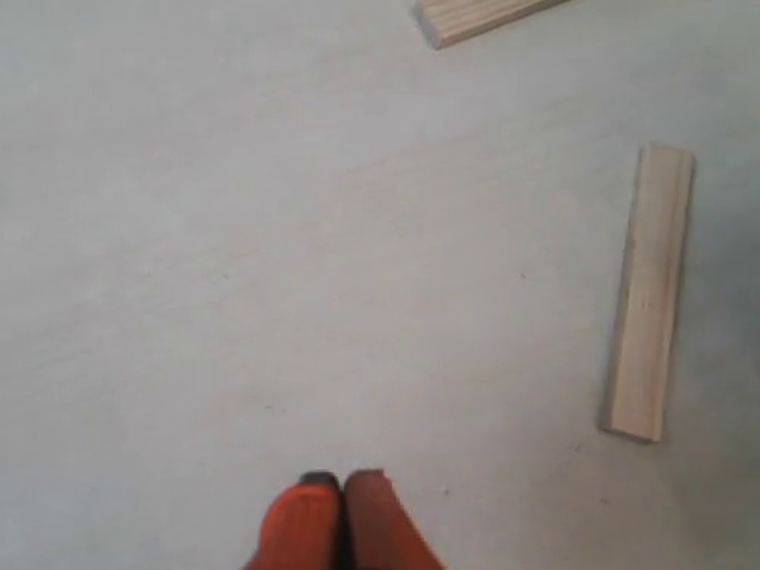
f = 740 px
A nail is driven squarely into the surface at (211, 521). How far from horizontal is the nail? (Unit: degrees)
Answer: 90
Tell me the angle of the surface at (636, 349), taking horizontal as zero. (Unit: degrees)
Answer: 2
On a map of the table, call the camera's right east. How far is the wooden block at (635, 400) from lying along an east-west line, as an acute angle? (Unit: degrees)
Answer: 76
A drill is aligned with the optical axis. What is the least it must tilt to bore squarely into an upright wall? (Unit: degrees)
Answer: 67
